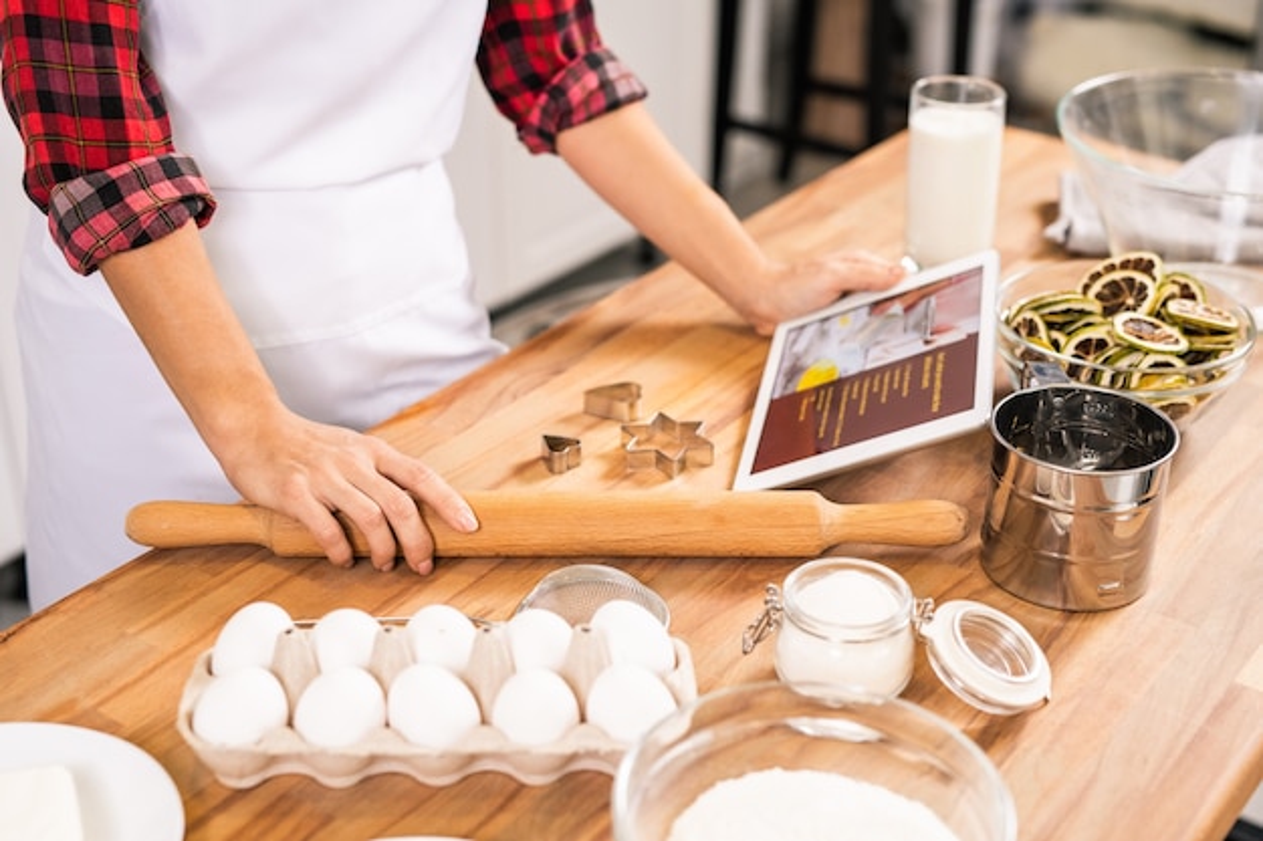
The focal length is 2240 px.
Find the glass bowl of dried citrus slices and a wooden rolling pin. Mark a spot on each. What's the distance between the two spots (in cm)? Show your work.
Glass bowl of dried citrus slices: pixel (1132, 325), depth: about 137.3 cm
Wooden rolling pin: pixel (588, 527), depth: about 125.7 cm
Offset across the image: about 35.3 cm
Depth offset = 137.3 - 125.7 = 11.6 cm
Total distance = sqrt(offset across the image^2 + depth offset^2) = sqrt(35.3^2 + 11.6^2) = 37.2 cm
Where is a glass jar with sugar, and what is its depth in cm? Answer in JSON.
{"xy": [884, 634], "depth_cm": 112.2}
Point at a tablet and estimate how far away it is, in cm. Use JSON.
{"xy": [874, 376], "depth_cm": 137.3}
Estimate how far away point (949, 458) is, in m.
1.368
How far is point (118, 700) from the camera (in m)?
1.165
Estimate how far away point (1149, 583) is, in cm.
124.2
